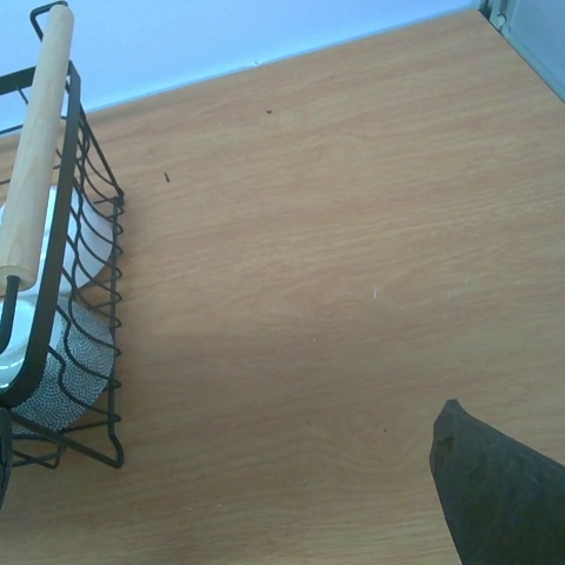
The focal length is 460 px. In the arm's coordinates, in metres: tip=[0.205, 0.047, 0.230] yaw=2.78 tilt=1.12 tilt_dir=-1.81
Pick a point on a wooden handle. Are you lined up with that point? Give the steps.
Wooden handle: at (24, 218)
Where the gripper would land if lowered straight down: (313, 561)
Offset right in the image ≈ -0.094 m
Offset up in the image ≈ 0.112 m
Image right, in the arm's axes = (cos(yaw), sin(yaw)) = (cos(2.78), sin(2.78)) = (-0.935, 0.354)
Image up, in the arm's axes = (-sin(yaw), cos(yaw)) = (-0.354, -0.935)
Move = offset right × image right + offset up × image up = -0.094 × (-0.935, 0.354) + 0.112 × (-0.354, -0.935) = (0.048, -0.138) m
New position = tip + move = (0.205, 0.047) + (0.048, -0.138) = (0.253, -0.091) m
Length of the move = √(0.048² + (-0.138)²) = 0.146 m
Lined up (within 0.02 m)? 0.146 ≥ 0.02, so no
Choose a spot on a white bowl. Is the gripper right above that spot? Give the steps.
White bowl: at (94, 246)
Where the gripper would land if lowered straight down: (313, 561)
Offset right in the image ≈ -0.164 m
Offset up in the image ≈ 0.248 m
Image right, in the arm's axes = (cos(yaw), sin(yaw)) = (cos(2.78), sin(2.78)) = (-0.935, 0.354)
Image up, in the arm's axes = (-sin(yaw), cos(yaw)) = (-0.354, -0.935)
Move = offset right × image right + offset up × image up = -0.164 × (-0.935, 0.354) + 0.248 × (-0.354, -0.935) = (0.066, -0.290) m
New position = tip + move = (0.205, 0.047) + (0.066, -0.290) = (0.271, -0.243) m
Length of the move = √(0.066² + (-0.290)²) = 0.297 m
Lined up (within 0.02 m)? 0.297 ≥ 0.02, so no
